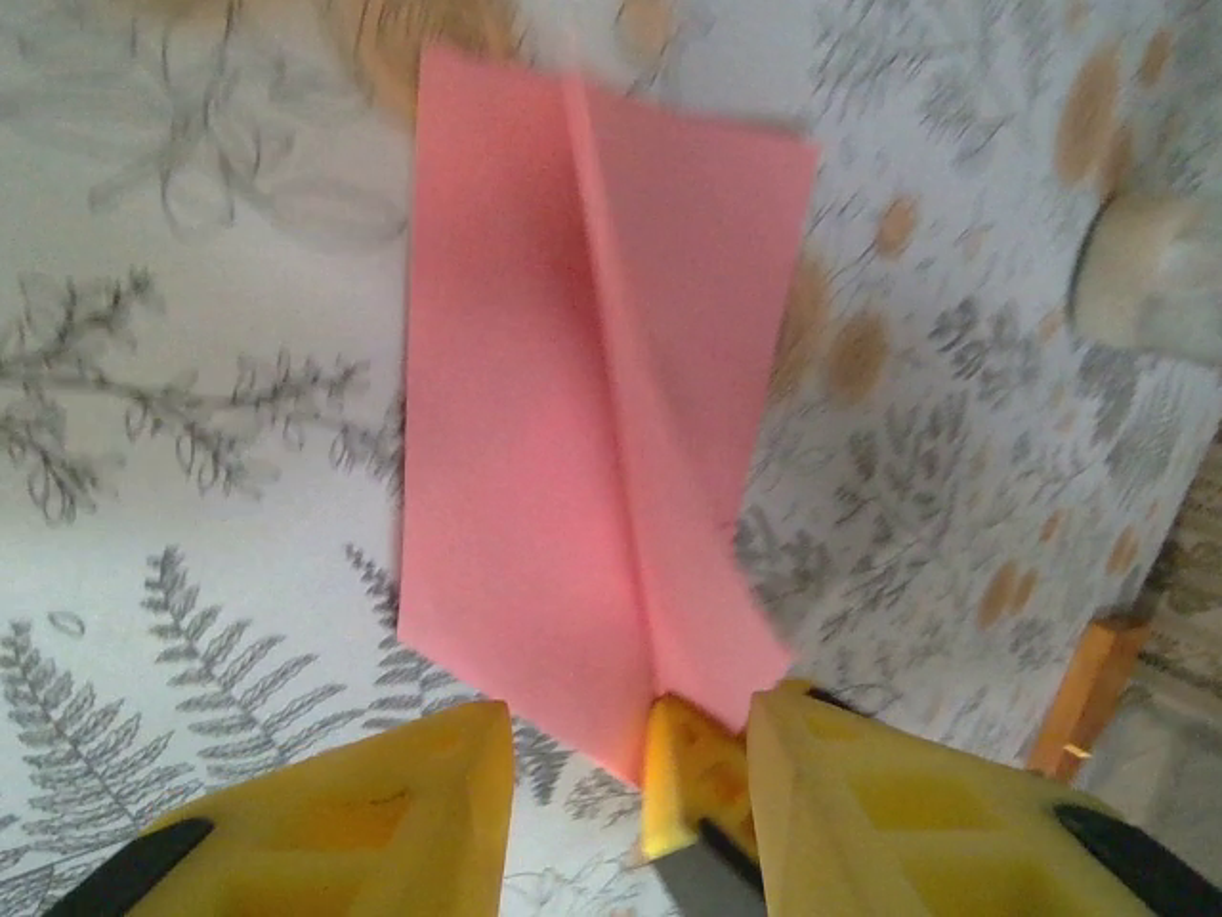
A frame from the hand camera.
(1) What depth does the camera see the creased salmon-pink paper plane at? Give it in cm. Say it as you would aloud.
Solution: Fourteen centimetres
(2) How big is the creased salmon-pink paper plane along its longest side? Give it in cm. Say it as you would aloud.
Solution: Fifteen centimetres
